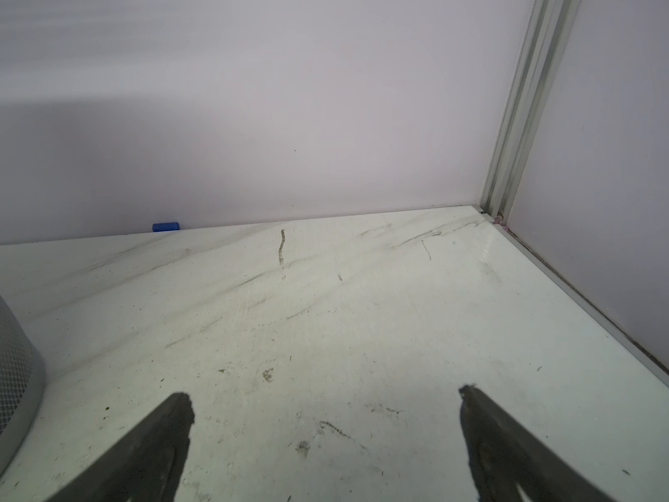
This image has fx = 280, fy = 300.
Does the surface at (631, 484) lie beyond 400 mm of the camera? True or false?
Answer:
false
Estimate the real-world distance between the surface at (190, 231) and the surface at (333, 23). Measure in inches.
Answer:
11.8 in
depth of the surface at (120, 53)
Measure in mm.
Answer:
299 mm
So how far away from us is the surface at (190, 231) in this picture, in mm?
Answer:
379 mm
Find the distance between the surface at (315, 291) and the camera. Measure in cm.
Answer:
28.8 cm
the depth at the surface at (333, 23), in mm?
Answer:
311 mm
